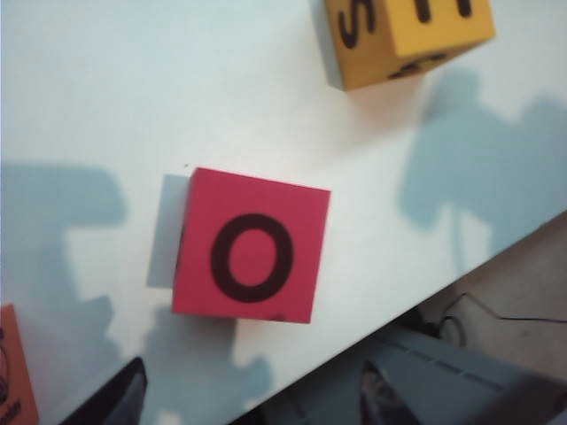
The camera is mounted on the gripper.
1. Do I correct left or right to get aligned with the yellow block at x=386, y=40?
right
2. vertical gripper-frame offset to the yellow block at x=386, y=40?
up by 6.2 centimeters
3. What forward advance puts the fingertips level with the yellow block at x=386, y=40?
11.2 centimeters
